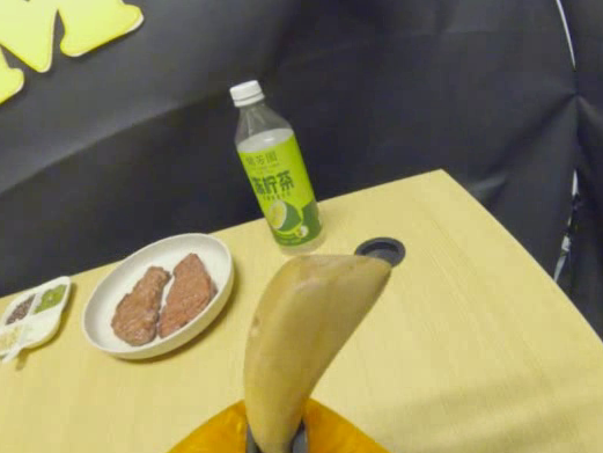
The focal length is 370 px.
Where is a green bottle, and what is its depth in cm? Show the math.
Position in the image: (266, 141)
Endpoints: (247, 176), (301, 158)
Apparent span = sqrt((301 - 247)**2 + (176 - 158)**2) = 57 px
Real span ~ 5.8 cm
Distance from the camera = focal length * real span / apparent span = 370 * 5.8 / 57 = 37.6 cm
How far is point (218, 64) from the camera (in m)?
0.497
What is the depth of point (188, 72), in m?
0.500
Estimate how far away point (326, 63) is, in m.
0.504
